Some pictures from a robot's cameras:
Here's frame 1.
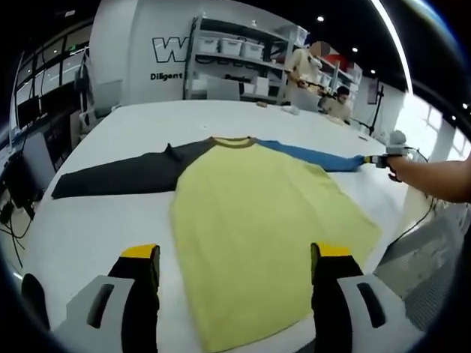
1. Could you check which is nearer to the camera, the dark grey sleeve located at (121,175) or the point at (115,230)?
point at (115,230)
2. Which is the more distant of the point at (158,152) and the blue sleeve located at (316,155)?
blue sleeve located at (316,155)
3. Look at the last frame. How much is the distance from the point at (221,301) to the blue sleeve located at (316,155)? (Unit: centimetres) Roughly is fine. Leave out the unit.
48
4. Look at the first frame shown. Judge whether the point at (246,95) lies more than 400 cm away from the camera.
No.
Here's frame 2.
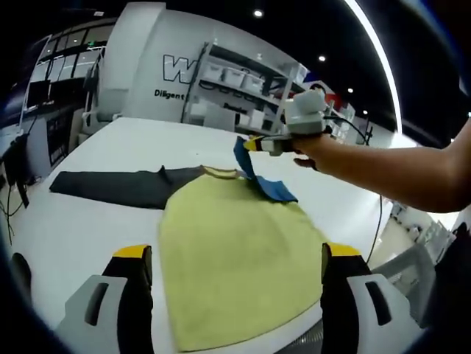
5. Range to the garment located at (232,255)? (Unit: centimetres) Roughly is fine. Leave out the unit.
22
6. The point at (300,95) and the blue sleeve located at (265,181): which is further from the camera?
blue sleeve located at (265,181)
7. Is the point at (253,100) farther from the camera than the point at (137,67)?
Yes.
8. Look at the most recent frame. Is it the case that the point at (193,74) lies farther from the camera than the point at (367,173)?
Yes.
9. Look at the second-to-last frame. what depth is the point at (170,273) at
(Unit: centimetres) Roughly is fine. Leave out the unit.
14
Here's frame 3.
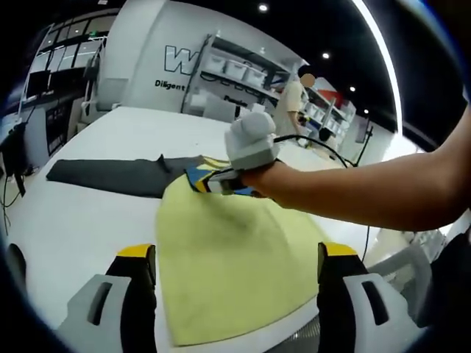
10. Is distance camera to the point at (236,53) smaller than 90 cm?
No.
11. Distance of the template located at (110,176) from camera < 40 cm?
Yes.
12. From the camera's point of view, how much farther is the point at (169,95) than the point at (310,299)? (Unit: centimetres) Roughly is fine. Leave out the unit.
197
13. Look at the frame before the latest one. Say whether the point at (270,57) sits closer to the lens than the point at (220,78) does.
No.
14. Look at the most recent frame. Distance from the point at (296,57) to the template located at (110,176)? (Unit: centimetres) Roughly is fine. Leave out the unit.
393
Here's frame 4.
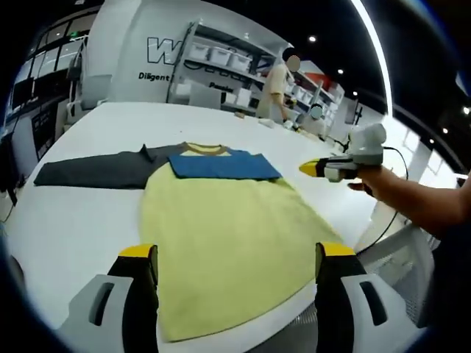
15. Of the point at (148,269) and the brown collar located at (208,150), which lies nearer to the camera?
point at (148,269)
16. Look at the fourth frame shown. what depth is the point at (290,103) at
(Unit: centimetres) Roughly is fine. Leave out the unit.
168
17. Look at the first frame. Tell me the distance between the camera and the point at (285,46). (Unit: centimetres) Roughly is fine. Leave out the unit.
202
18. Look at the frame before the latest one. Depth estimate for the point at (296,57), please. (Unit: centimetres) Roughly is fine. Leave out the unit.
261
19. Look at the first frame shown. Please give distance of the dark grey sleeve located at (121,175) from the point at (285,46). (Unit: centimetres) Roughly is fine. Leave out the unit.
312
